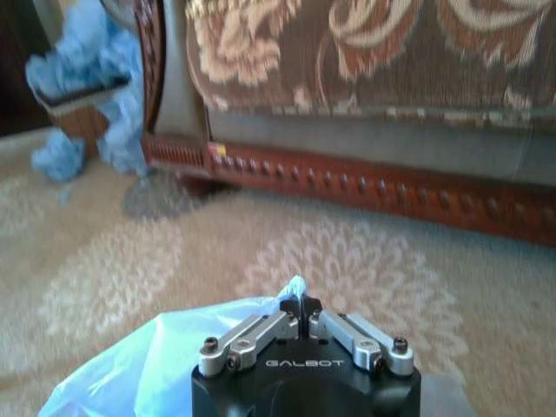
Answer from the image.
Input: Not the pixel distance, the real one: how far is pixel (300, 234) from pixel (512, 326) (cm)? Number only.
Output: 43.6
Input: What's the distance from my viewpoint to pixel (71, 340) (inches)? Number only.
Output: 22.4
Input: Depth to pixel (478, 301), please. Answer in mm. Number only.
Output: 529
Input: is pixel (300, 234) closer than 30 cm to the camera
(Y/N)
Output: N.
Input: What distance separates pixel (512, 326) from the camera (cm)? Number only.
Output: 48.9
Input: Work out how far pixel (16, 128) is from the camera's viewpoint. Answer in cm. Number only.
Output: 157.6
